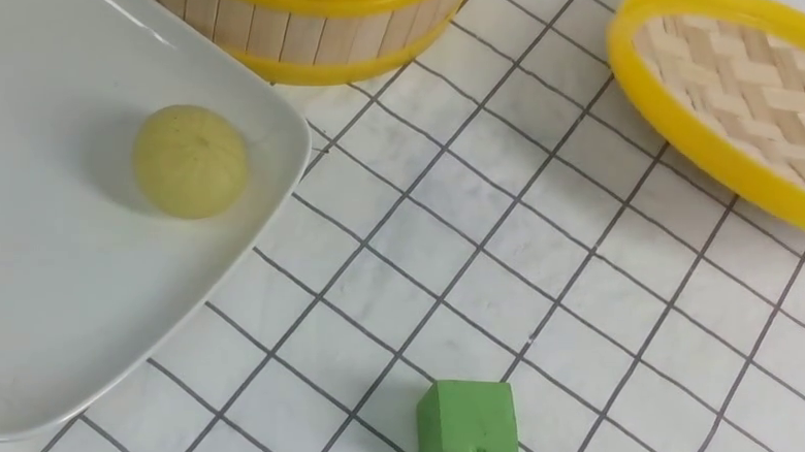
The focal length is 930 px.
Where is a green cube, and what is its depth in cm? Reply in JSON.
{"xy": [464, 409], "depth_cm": 40.6}
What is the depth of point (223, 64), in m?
0.49
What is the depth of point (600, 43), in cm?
56.2
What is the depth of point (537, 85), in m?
0.54
